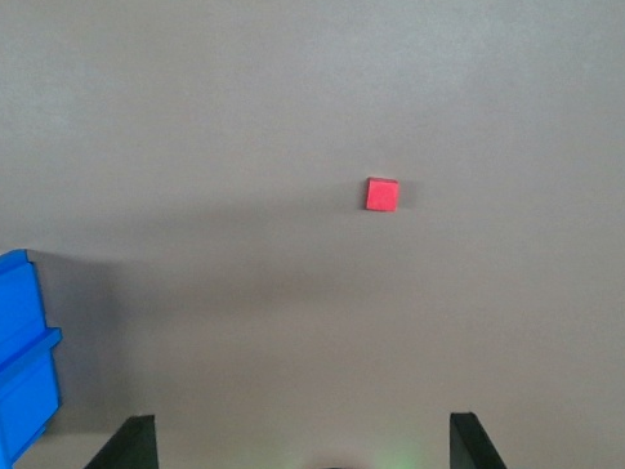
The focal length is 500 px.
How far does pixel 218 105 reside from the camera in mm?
625

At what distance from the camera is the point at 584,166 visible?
607 mm

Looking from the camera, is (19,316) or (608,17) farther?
(19,316)

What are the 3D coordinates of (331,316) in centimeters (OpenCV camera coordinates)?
(2.7, 11.2, 68.1)

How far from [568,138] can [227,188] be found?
17.06 inches

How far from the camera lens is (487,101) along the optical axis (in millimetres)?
598

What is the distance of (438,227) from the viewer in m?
0.641

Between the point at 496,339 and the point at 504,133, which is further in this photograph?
the point at 496,339

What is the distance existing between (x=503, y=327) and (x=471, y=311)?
52 mm

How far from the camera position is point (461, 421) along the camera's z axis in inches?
5.83

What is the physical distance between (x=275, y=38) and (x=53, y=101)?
29.1cm

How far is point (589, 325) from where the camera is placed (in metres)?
0.656

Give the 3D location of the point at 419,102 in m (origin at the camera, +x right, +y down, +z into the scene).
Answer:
(0.131, -0.161, 0.605)

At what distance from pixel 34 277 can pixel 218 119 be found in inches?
13.25

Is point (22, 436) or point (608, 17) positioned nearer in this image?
point (608, 17)

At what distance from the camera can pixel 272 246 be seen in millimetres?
664

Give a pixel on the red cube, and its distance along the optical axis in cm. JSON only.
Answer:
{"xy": [382, 193], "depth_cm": 60.5}

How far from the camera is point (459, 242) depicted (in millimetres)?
643
